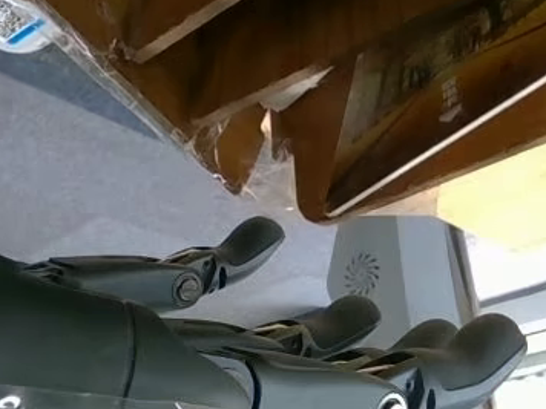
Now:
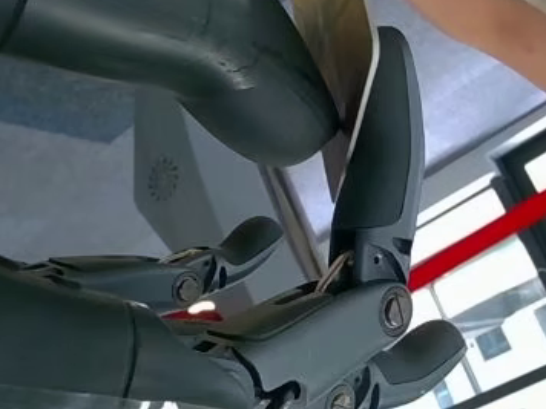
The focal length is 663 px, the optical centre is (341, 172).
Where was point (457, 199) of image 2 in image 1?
out of view
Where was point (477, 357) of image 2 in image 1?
out of view
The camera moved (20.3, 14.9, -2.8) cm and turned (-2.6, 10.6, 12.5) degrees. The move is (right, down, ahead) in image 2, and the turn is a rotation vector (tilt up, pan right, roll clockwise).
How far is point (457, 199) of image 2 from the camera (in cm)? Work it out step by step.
Same point in image 1: out of view, so can't triangulate
Depth ≈ 385.5 cm
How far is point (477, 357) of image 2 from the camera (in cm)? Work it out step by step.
Same point in image 1: out of view, so can't triangulate
Depth ≈ 375.2 cm
